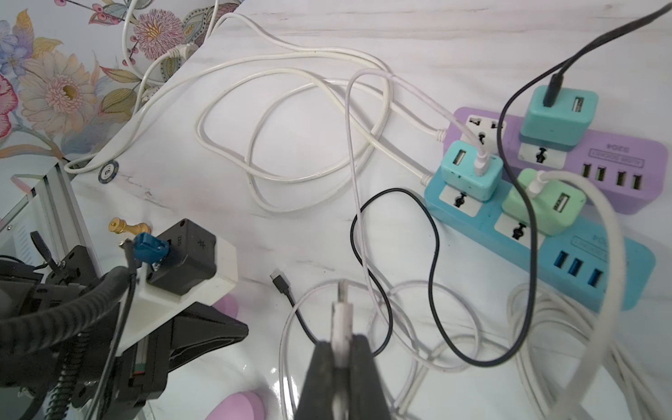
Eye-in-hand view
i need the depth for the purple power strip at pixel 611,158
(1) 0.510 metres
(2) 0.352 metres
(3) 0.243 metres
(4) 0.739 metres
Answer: 3
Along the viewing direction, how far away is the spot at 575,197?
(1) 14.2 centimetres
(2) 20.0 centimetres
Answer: 2
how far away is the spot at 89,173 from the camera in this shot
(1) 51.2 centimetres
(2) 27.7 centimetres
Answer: 1
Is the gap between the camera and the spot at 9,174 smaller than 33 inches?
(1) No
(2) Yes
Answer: 2
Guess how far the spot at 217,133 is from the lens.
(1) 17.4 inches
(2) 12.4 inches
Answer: 1
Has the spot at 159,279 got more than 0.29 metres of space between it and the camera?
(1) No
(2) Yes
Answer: 1
